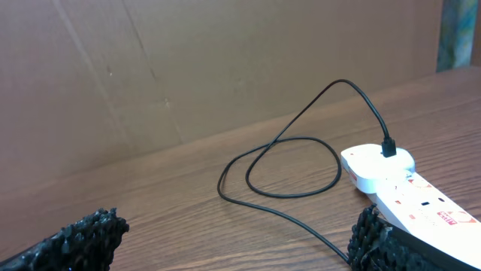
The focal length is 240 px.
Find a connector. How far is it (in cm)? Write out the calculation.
Position in the image: (388, 144)
Edge pixels: (387, 138), (389, 157)
Apparent span = √((389 − 387)² + (157 − 138)²) = 19 px
True span ≈ 2.4 cm
Distance = focal length × true span / apparent span = 240 × 2.4 / 19 = 30.3 cm
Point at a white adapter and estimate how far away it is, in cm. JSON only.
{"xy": [416, 208], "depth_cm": 25.4}
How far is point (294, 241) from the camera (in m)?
0.298
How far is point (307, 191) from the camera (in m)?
0.367
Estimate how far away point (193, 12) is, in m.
0.529
